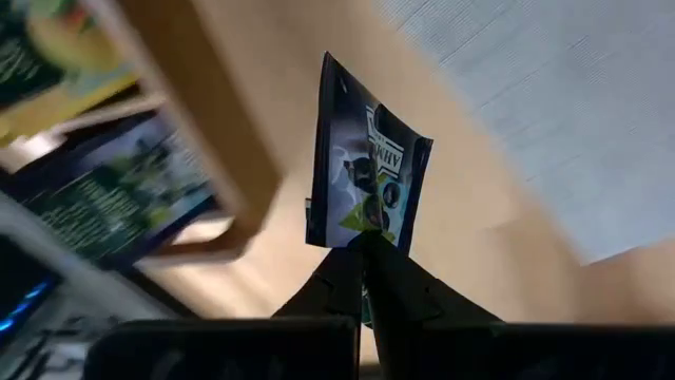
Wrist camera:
Which of these two is further from the camera: the spot at [423, 49], the spot at [228, 236]?
a. the spot at [423, 49]
b. the spot at [228, 236]
b
Of the spot at [420, 221] and the spot at [129, 23], which one is farther from the camera?
a. the spot at [420, 221]
b. the spot at [129, 23]
a
From where this photo was taken, how far away is the spot at [441, 312]?
a. 31 millimeters
b. 61 millimeters
c. 16 millimeters
d. 119 millimeters
b
Estimate how far from the lens the spot at [431, 132] is.
a. 330 millimeters
b. 172 millimeters
b
